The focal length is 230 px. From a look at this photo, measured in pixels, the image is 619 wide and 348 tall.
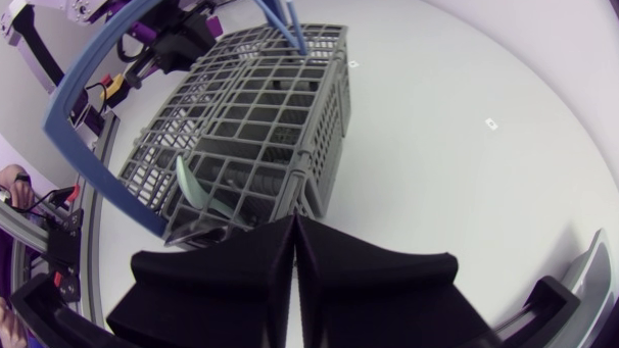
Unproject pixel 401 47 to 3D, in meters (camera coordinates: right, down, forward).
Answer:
(0.170, -0.225, 0.351)

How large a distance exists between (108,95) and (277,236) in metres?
0.699

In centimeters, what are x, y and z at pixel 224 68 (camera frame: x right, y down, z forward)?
(-7.1, -8.8, 17.1)

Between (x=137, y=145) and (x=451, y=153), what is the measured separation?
314mm

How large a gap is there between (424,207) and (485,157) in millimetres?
110

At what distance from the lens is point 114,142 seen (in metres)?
0.377

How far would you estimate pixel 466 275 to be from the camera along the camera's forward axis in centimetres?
16.7

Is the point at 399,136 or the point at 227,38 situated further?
the point at 399,136

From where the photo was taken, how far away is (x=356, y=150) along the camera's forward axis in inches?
10.16

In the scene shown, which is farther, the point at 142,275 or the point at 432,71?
the point at 432,71

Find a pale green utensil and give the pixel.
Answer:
(197, 186)

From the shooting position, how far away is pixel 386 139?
0.847 feet

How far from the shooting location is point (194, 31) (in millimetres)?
233

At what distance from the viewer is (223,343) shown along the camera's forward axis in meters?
0.030

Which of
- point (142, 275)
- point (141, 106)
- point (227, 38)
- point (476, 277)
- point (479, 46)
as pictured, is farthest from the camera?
point (141, 106)

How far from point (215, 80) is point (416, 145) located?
21.9cm

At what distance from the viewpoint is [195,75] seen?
0.172m

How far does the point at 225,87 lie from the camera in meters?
0.155
